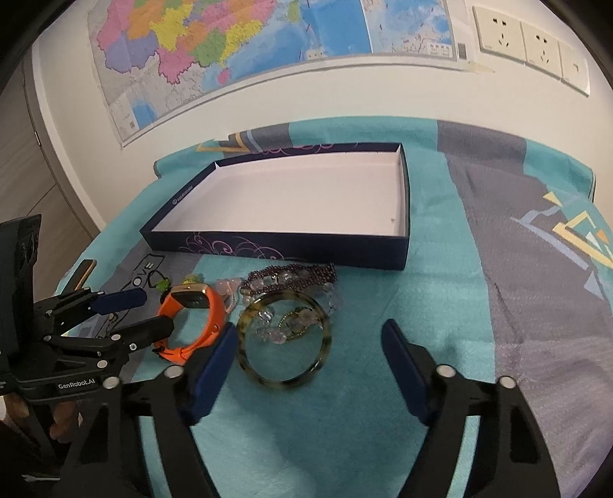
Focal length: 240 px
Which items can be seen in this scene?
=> The scene contains an open box, an orange-banded watch, a bangle, other pieces of jewellery, a patterned cloth, a wall map, wall sockets and black gripper parts.
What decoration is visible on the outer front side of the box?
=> The front side bears a swirling, scroll-like pattern in a purplish tone.
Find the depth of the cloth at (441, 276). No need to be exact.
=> 149 mm
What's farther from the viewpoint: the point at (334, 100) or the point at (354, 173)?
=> The point at (334, 100)
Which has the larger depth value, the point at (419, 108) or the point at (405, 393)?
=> The point at (419, 108)
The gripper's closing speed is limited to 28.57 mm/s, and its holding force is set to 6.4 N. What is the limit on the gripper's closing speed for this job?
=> The gripper's closing speed is limited to 28.57 mm/s.
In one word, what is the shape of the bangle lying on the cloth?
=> Circular
